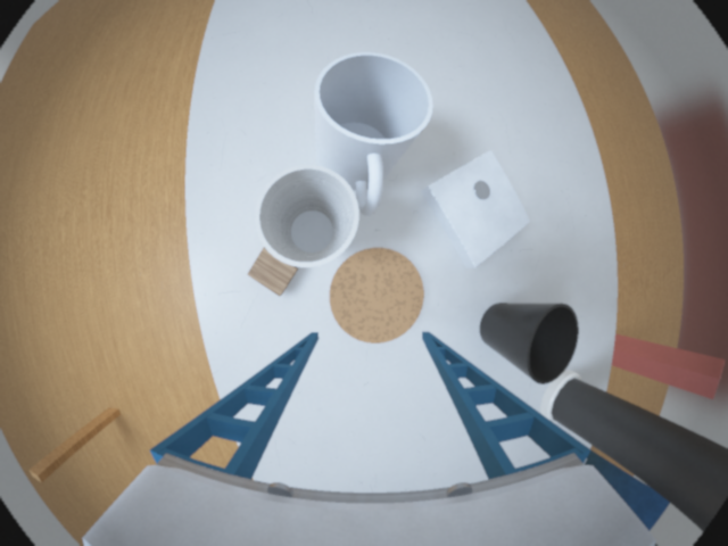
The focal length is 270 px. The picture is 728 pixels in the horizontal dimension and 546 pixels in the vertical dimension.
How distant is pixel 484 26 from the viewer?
28.3 cm

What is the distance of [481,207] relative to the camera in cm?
26.1

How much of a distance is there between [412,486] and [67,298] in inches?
67.60

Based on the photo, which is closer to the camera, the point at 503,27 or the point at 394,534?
the point at 394,534

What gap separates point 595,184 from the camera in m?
0.323

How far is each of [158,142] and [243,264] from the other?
115.5 cm

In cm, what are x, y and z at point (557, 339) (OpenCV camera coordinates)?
(20.7, 7.1, 22.5)

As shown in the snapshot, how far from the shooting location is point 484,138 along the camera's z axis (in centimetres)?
28.3

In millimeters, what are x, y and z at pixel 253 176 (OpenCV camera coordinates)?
(-114, -98, 244)

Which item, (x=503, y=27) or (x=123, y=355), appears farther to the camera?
(x=123, y=355)

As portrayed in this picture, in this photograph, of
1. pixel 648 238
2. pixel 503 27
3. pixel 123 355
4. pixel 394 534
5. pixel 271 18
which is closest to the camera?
pixel 394 534

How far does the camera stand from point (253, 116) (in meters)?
0.240

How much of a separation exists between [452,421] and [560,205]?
337 millimetres

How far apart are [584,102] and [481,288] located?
222.5cm

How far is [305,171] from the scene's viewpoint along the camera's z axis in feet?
0.539

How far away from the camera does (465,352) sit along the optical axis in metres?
0.287

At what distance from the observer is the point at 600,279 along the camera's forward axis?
32.8cm
